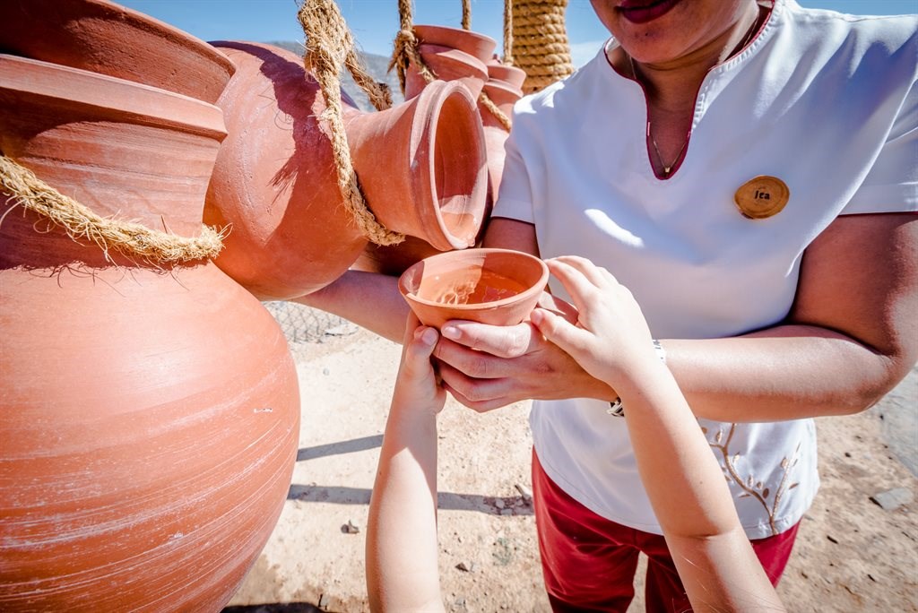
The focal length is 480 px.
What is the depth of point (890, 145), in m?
0.36
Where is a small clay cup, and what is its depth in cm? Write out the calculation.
Location: (473, 285)
Endpoints: (400, 291), (547, 281)
Apparent span = √((547 - 400)² + (291 - 281)²) = 147 px
Actual span ≈ 12.2 cm
Depth = focal length × actual span / apparent span = 480 × 12.2 / 147 = 39.8 cm
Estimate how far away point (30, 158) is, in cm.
28.3
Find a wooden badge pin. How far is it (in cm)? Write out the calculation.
Location: (762, 197)
Endpoints: (736, 203), (790, 190)
Apparent span = √((790 - 736)² + (203 - 190)²) = 56 px
Actual span ≈ 4.4 cm
Depth = focal length × actual span / apparent span = 480 × 4.4 / 56 = 37.7 cm
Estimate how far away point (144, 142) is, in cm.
30.3
